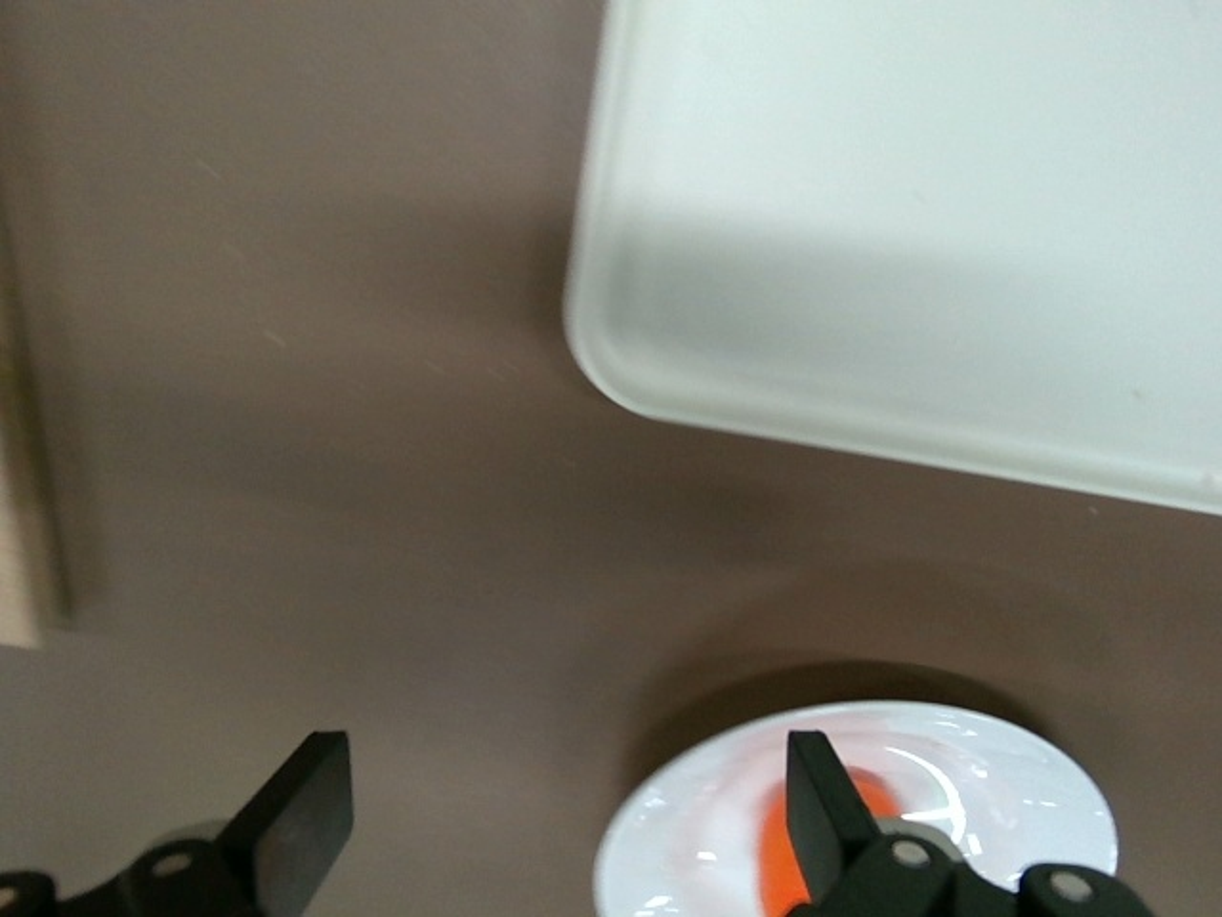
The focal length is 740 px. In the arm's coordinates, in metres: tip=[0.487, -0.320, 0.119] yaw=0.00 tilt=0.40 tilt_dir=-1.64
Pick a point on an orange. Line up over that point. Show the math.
Orange: at (768, 866)
Going straight down, the gripper lands at: (596, 478)
Error right in the image ≈ 0.072 m
Error up in the image ≈ -0.181 m
Image right, in the arm's axes = (cos(yaw), sin(yaw)) = (cos(0.00), sin(0.00)) = (1.000, 0.000)
Image up, in the arm's axes = (-sin(yaw), cos(yaw)) = (0.000, 1.000)
Move = error right × image right + error up × image up = 0.072 × (1.000, 0.000) + (-0.181) × (0.000, 1.000) = (0.072, -0.181) m
New position = tip + move = (0.487, -0.320) + (0.072, -0.181) = (0.559, -0.501) m
Distance to move = √(0.072² + (-0.181)²) = 0.195 m
Lined up before moving (within 0.02 m)? 0.195 ≥ 0.02, so no
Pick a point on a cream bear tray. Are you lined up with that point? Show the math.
Cream bear tray: at (917, 213)
Going straight down, the gripper lands at: (596, 478)
Error right in the image ≈ 0.103 m
Error up in the image ≈ 0.092 m
Image right, in the arm's axes = (cos(yaw), sin(yaw)) = (cos(0.00), sin(0.00)) = (1.000, 0.000)
Image up, in the arm's axes = (-sin(yaw), cos(yaw)) = (0.000, 1.000)
Move = error right × image right + error up × image up = 0.103 × (1.000, 0.000) + 0.092 × (0.000, 1.000) = (0.103, 0.092) m
New position = tip + move = (0.487, -0.320) + (0.103, 0.092) = (0.590, -0.228) m
Distance to move = √(0.103² + 0.092²) = 0.138 m
Lined up (within 0.02 m)? 0.138 ≥ 0.02, so no
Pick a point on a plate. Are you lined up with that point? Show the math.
Plate: at (993, 812)
Going straight down, the gripper lands at: (596, 478)
Error right in the image ≈ 0.171 m
Error up in the image ≈ -0.159 m
Image right, in the arm's axes = (cos(yaw), sin(yaw)) = (cos(0.00), sin(0.00)) = (1.000, 0.000)
Image up, in the arm's axes = (-sin(yaw), cos(yaw)) = (0.000, 1.000)
Move = error right × image right + error up × image up = 0.171 × (1.000, 0.000) + (-0.159) × (0.000, 1.000) = (0.171, -0.159) m
New position = tip + move = (0.487, -0.320) + (0.171, -0.159) = (0.658, -0.479) m
Distance to move = √(0.171² + (-0.159)²) = 0.233 m
Lined up (within 0.02 m)? 0.233 ≥ 0.02, so no
